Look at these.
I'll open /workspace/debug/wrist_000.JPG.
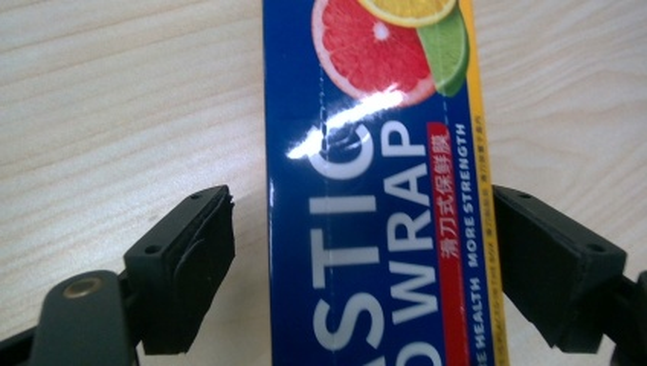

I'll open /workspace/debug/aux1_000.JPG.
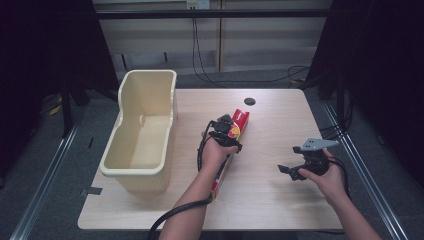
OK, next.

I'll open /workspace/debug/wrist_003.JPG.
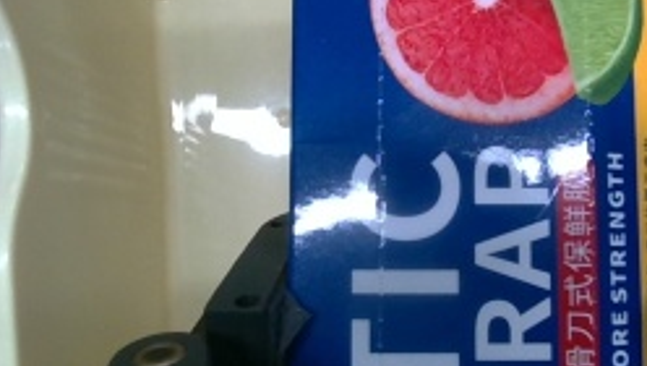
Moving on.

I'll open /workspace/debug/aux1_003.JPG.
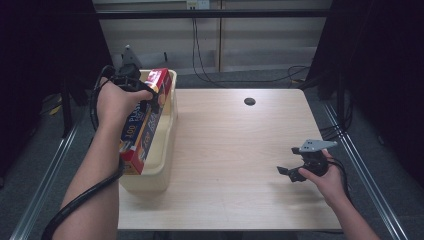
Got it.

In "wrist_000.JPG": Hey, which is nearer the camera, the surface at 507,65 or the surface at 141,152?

It's the surface at 141,152.

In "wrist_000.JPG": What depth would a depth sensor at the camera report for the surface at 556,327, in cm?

It's about 6.8 cm away.

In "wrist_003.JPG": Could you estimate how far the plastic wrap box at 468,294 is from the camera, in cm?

Looks like 7.5 cm.

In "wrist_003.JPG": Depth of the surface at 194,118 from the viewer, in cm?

Looks like 33.9 cm.

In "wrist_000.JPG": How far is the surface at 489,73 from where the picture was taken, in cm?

I'd estimate 14.1 cm.

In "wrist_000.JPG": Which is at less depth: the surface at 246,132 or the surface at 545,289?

The surface at 545,289 is the nearer one.

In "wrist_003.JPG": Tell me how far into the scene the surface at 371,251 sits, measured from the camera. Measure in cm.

About 7.8 cm.

